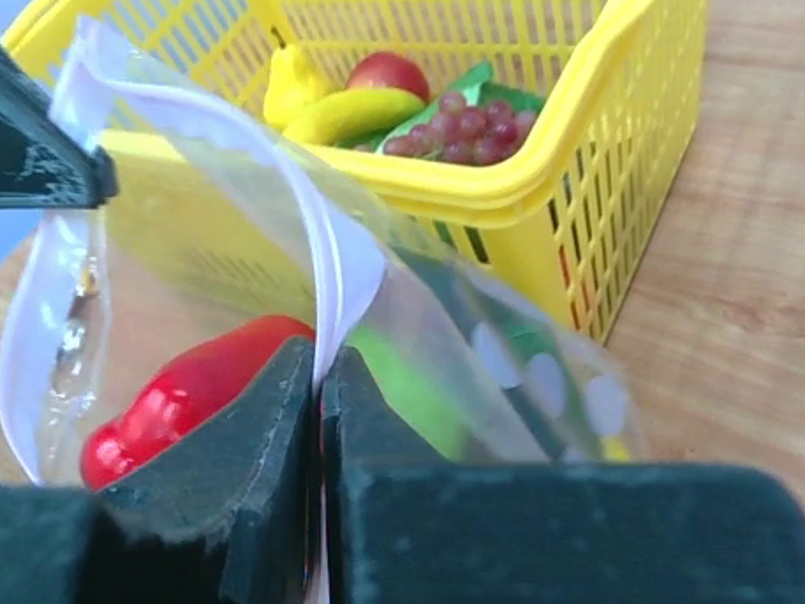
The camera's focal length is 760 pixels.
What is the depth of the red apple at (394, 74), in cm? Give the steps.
Physical size ≈ 5.9 cm
Endpoints: (355, 68), (425, 79)
Size in pixels = sqrt((425 - 355)^2 + (79 - 68)^2) = 71 px
Distance = focal length * physical size / size in pixels = 760 * 5.9 / 71 = 63.2 cm
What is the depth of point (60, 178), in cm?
21.4
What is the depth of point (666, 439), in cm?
43.0
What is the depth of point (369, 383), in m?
0.120
